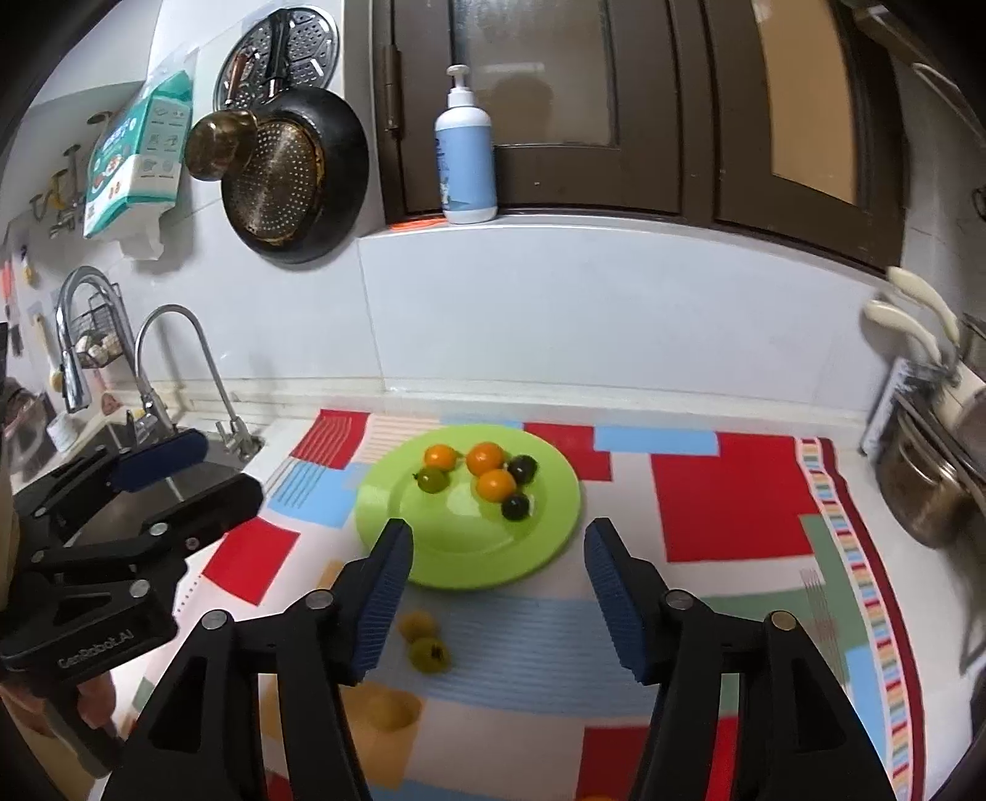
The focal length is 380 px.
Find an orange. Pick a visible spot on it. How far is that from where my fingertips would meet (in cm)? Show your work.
Where the fingertips would meet: pixel (501, 528), depth ≈ 12.9 cm
Orange: pixel (484, 457), depth ≈ 37.7 cm
Forward = object depth − fingertip depth = 37.7 − 12.9 = 24.8 cm
Right of the fingertips ≈ -1.5 cm
Down from the fingertips ≈ -0.3 cm
Total distance = √(forward² + right² + down²) = √(24.8² + (-1.5)² + (-0.3)²) = 24.8 cm
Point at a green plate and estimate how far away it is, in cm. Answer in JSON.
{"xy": [467, 546], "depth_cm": 32.7}
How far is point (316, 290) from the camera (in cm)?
41.9
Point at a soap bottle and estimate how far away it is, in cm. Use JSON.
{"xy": [463, 129], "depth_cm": 29.4}
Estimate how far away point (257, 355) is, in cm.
49.5
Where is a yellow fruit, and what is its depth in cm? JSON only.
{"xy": [443, 457], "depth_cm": 39.4}
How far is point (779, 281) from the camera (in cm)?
31.2
